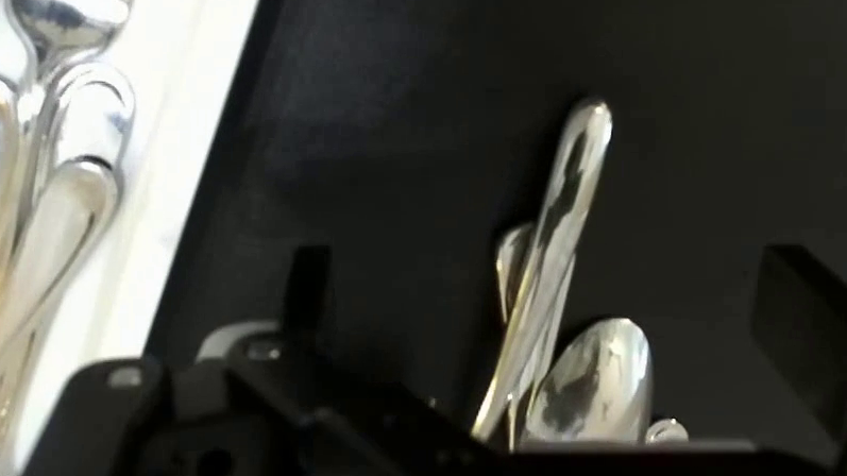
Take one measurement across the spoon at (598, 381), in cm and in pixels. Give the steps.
Real size ≈ 3.3 cm
Edges: (540, 383), (651, 380)
Size in the image = √((651 − 540)² + (383 − 380)²) = 111 px
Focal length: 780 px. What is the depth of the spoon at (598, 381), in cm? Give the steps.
Distance from the camera = focal length × real size / size in the image = 780 × 3.3 / 111 = 23.2 cm
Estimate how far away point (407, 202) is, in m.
0.21
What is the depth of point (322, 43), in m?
0.19
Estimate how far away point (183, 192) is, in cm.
19.8
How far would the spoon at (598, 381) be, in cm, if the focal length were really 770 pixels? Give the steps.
Distance from the camera = focal length × real size / size in the image = 770 × 3.3 / 111 = 22.9 cm
